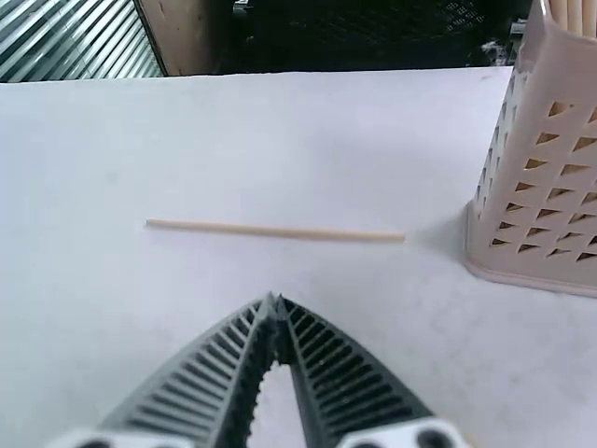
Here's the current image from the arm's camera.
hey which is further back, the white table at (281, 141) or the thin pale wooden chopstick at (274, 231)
white table
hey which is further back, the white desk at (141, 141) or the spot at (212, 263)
white desk at (141, 141)
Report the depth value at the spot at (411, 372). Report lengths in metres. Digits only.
0.228
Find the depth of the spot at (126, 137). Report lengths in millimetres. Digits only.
396
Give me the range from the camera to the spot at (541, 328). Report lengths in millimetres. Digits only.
234
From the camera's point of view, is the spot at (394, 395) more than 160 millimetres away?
No.
